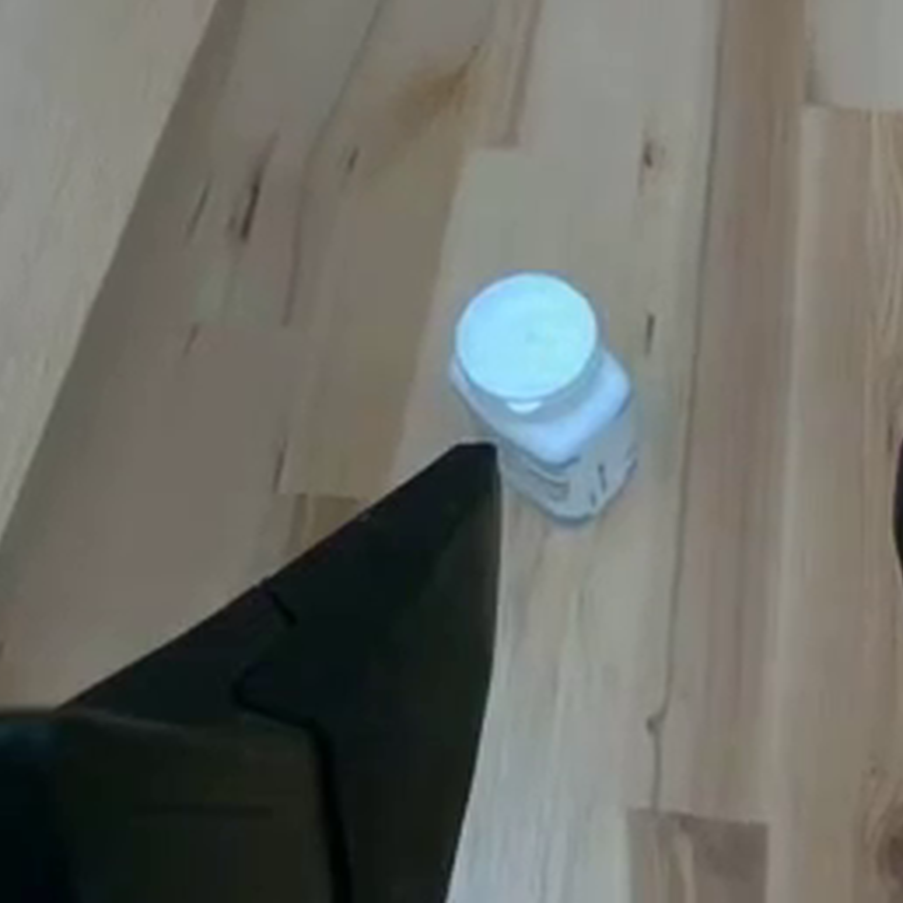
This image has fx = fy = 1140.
Operator: From the camera, how far is the white-capped bottle at pixel (537, 376)?
Robot: ~303 millimeters
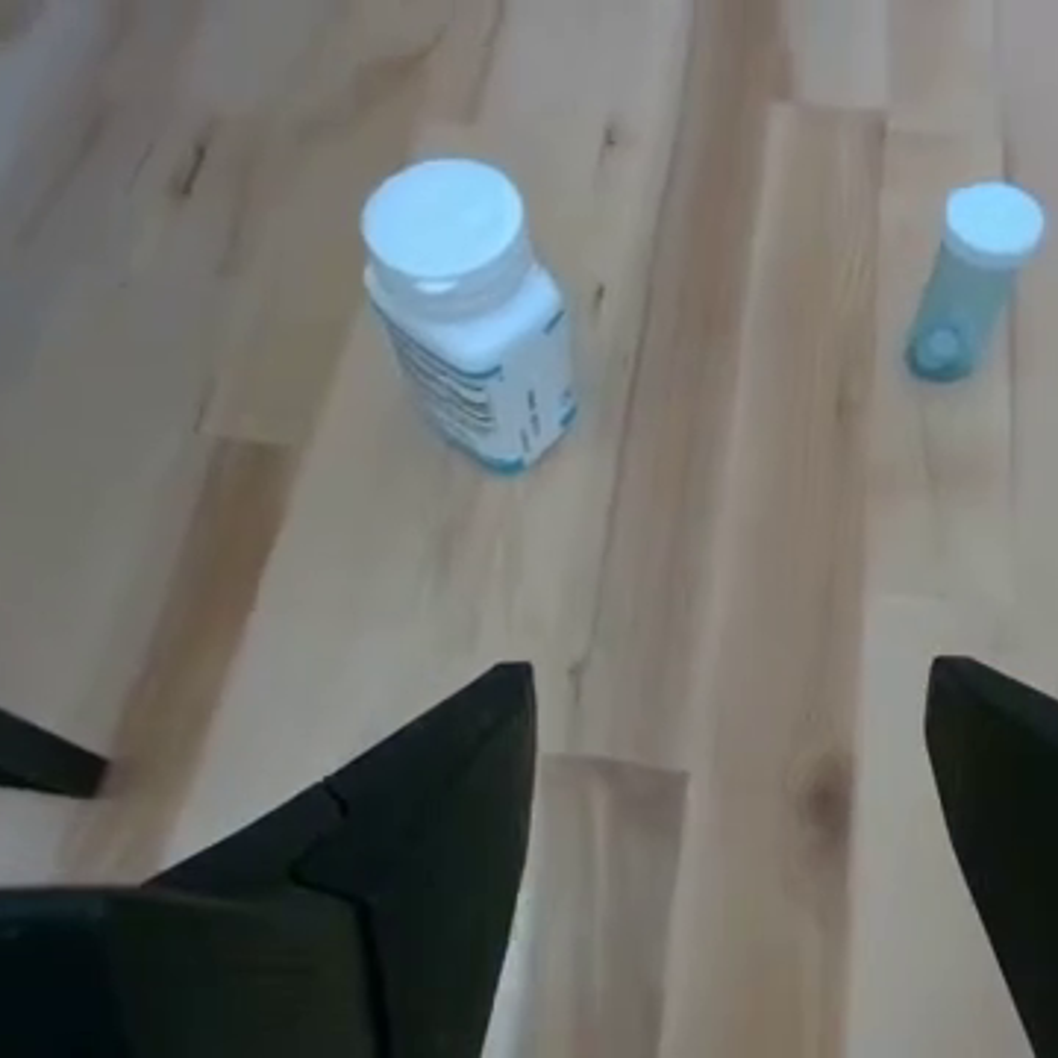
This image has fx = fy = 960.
Operator: From the camera, how far is the small bottle at pixel (991, 216)?
Robot: ~257 millimeters
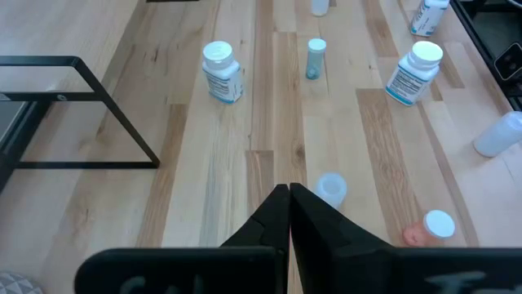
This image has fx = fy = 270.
Operator: From the camera, how far is the white-capped bottle at pixel (428, 15)?
Robot: ~450 millimeters
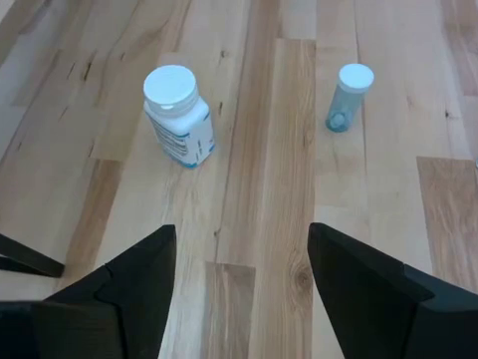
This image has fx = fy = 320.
Operator: From the camera, how far is the small pale-blue bottle at pixel (356, 76)?
Robot: ~252 millimeters
